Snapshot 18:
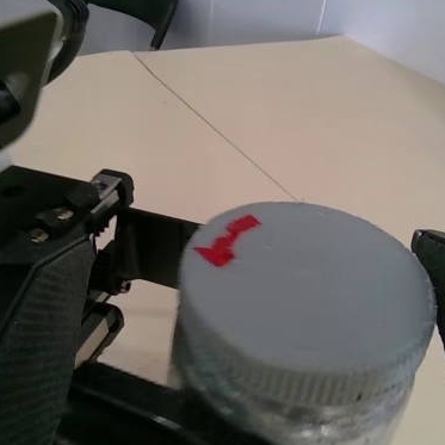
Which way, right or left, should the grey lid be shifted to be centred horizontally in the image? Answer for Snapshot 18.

left

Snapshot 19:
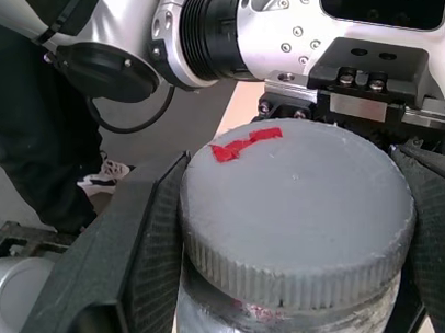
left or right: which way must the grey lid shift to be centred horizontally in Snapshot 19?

left

